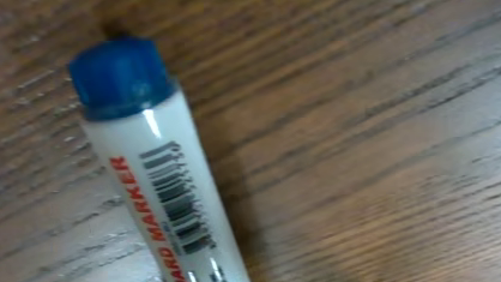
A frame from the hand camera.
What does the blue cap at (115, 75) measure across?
13 millimeters.
